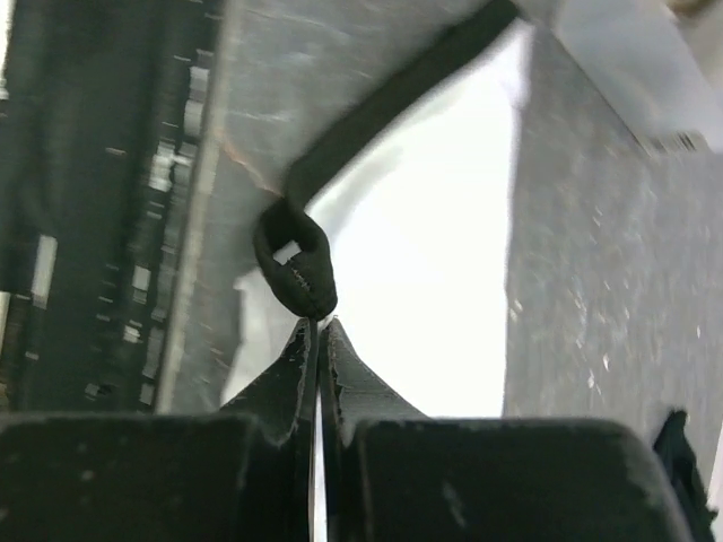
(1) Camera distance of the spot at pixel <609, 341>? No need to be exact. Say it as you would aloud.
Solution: forty centimetres
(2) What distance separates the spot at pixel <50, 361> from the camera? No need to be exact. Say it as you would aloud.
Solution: fifteen centimetres
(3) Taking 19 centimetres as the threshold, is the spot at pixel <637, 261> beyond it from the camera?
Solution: yes
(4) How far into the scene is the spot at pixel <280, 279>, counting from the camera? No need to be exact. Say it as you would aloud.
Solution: seventeen centimetres
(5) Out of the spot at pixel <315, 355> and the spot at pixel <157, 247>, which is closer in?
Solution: the spot at pixel <315, 355>
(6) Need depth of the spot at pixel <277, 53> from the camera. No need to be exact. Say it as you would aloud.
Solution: eighteen centimetres
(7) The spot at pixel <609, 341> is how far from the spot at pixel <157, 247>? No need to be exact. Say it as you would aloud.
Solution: thirty-six centimetres
